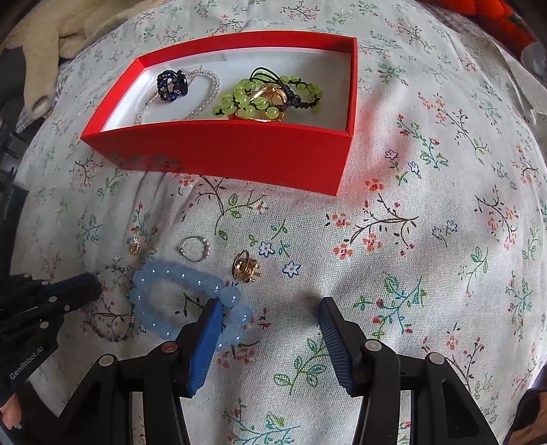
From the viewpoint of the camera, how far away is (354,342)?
7.4cm

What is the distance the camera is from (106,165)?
0.568 ft

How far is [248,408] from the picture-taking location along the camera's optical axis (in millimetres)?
91

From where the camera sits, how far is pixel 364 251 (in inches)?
4.68

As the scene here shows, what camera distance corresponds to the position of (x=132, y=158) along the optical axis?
138mm

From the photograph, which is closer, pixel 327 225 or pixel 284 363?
pixel 284 363

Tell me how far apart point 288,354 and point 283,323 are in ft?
0.057

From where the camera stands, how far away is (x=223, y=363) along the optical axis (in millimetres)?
107

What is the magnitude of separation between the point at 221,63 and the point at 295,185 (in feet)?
0.354

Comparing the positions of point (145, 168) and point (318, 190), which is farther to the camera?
point (145, 168)

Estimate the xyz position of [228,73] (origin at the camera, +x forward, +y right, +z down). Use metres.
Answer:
(0.128, -0.030, -0.103)

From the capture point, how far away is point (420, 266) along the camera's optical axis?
0.362 feet

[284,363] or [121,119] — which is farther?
[121,119]

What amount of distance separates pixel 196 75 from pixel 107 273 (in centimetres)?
16.7

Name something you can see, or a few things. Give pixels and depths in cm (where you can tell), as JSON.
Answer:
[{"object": "silver ring", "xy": [195, 249]}, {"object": "cloth", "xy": [434, 207], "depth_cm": 12.1}, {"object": "pearl bracelet", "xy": [196, 94]}, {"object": "beige garment", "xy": [69, 21]}, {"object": "blue bead bracelet", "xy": [182, 299]}, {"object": "gold ring", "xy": [246, 270]}]

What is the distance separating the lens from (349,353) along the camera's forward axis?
0.225 feet

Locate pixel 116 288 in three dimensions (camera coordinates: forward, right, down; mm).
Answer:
(136, -121, 47)

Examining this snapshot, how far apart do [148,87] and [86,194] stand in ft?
0.383
